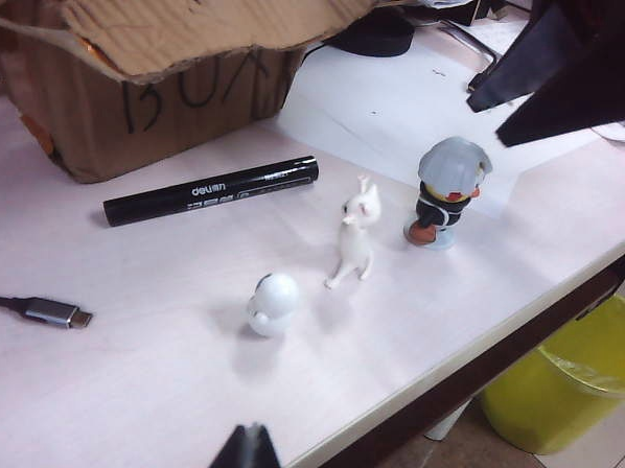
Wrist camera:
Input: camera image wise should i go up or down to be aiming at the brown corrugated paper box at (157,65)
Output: Up.
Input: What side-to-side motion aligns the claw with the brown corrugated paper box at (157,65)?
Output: Left by 49 mm.
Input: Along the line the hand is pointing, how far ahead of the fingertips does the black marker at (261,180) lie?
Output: 229 mm.
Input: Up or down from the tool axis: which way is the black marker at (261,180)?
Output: Down.
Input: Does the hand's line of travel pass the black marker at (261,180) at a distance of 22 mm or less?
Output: No.
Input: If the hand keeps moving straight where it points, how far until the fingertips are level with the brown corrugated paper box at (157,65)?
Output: 138 mm.
